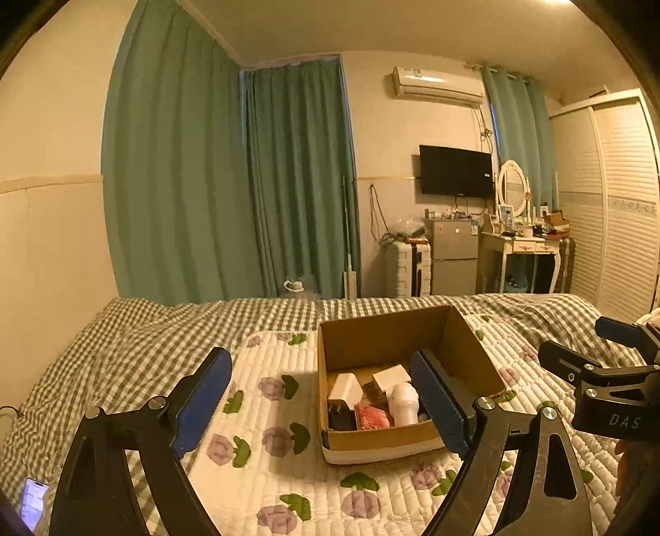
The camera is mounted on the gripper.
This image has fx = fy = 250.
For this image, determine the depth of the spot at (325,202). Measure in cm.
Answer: The camera is 215.8 centimeters from the spot at (325,202).
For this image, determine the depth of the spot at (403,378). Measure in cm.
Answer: The camera is 35.5 centimeters from the spot at (403,378).
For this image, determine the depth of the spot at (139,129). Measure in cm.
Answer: The camera is 73.6 centimeters from the spot at (139,129).
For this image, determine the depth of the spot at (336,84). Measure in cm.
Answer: The camera is 178.4 centimeters from the spot at (336,84).
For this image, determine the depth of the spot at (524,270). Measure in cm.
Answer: The camera is 189.4 centimeters from the spot at (524,270).
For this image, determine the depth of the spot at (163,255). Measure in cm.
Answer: The camera is 103.3 centimeters from the spot at (163,255).
